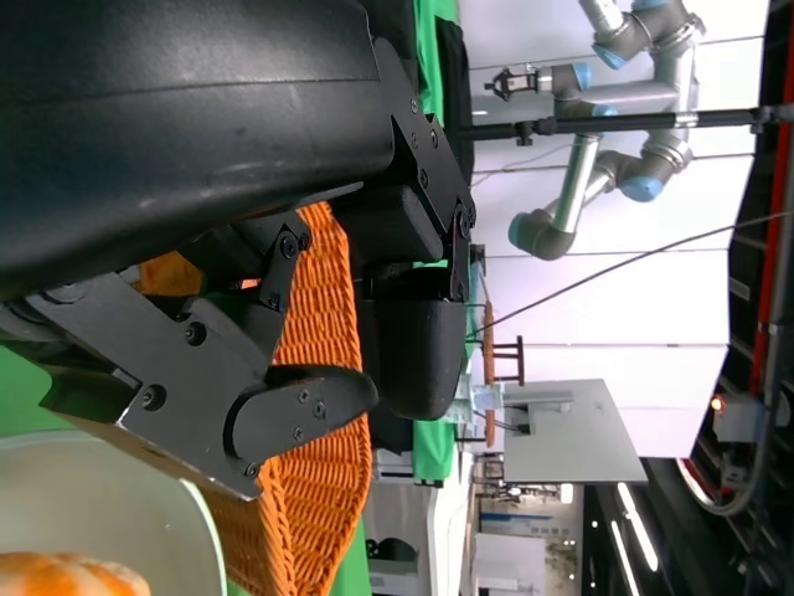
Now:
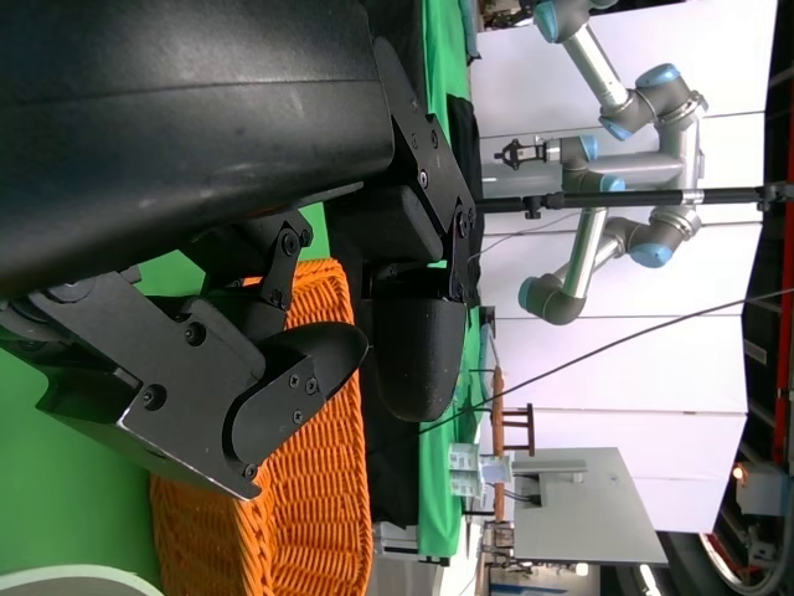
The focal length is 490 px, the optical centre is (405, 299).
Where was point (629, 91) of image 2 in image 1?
[625, 14]
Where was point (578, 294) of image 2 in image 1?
[568, 229]
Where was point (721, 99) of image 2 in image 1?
[718, 25]
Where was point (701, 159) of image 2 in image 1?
[696, 88]
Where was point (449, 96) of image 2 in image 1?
[438, 18]
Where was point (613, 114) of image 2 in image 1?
[607, 40]
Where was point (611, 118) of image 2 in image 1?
[604, 45]
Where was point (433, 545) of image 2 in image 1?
[428, 469]
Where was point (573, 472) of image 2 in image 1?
[561, 402]
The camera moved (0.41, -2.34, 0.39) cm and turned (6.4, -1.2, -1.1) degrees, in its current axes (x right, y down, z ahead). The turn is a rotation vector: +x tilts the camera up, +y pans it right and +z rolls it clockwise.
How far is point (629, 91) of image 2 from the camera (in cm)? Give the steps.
Same point in image 1: (625, 14)
Lens distortion: small
With the camera's turn undone = (625, 14) rotated by (-6.4, 1.2, 1.1) degrees = (630, 85)
Disparity in y = 85 - 91 = -6 px, too small to triangulate
Estimated depth ≈ 146.1 cm
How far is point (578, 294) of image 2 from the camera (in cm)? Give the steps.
Same point in image 1: (568, 229)
Lens distortion: small
With the camera's turn undone = (568, 229) rotated by (-6.4, 1.2, 1.1) degrees = (579, 287)
Disparity in y = 287 - 294 = -7 px, too small to triangulate
Estimated depth ≈ 144.2 cm
